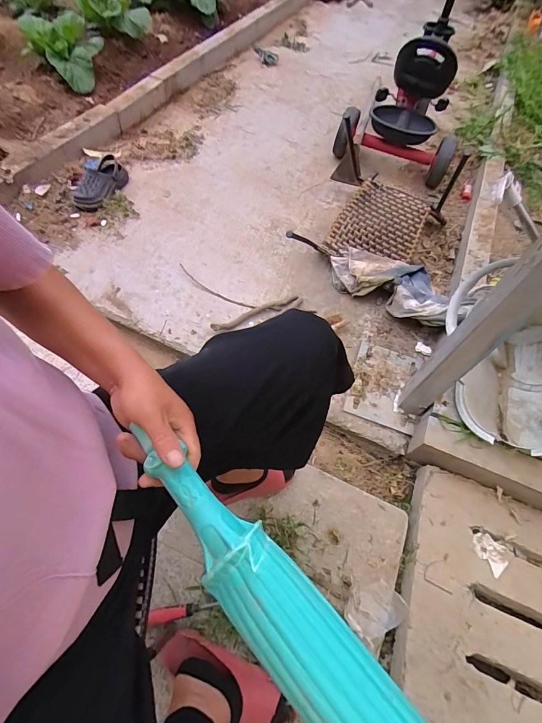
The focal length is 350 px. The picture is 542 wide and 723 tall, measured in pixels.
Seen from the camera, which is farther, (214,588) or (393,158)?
(393,158)

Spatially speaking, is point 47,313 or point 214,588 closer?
point 214,588

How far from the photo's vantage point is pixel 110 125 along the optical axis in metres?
1.563

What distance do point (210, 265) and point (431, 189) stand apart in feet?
3.219

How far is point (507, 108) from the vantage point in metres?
1.446

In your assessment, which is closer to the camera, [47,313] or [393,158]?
[47,313]

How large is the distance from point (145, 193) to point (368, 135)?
3.211 feet

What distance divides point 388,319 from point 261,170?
96.5cm

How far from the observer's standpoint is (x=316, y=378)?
1.501 ft

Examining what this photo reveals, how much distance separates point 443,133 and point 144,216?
1503 millimetres

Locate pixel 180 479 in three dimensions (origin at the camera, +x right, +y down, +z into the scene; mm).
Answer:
(-82, 106, 316)

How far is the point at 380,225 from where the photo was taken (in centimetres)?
112.5

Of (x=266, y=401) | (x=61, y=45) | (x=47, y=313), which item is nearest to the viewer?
(x=47, y=313)

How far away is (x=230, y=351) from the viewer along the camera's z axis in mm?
460

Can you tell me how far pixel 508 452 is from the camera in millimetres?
776

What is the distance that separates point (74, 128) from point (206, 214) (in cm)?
68.4

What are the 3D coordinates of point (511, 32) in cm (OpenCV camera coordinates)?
(128.7, -175.9, 187.9)

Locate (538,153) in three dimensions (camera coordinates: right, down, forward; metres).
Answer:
(1.101, -0.858, 1.445)

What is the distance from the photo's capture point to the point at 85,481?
0.323 metres

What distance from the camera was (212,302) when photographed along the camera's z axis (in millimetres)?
1074

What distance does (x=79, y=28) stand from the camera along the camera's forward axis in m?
1.803

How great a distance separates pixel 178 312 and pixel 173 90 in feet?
5.577

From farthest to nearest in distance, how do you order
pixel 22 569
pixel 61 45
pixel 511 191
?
pixel 61 45
pixel 511 191
pixel 22 569
